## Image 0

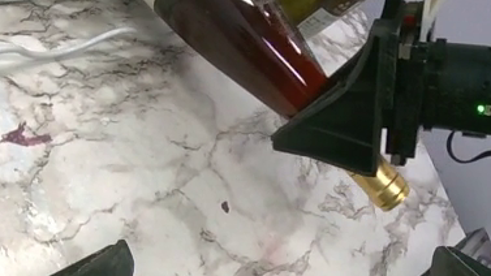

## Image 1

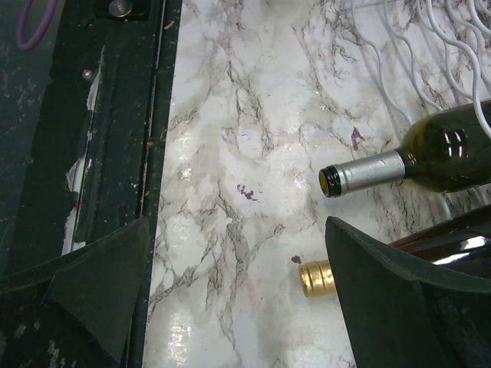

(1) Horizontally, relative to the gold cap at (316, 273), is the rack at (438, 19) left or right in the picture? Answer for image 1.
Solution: right
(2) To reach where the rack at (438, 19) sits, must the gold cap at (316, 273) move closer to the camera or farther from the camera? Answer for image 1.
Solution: farther
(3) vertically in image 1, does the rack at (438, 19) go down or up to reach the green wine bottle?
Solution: down
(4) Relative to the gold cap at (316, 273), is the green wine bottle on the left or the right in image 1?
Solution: right
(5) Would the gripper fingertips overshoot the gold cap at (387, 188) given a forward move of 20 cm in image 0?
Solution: yes
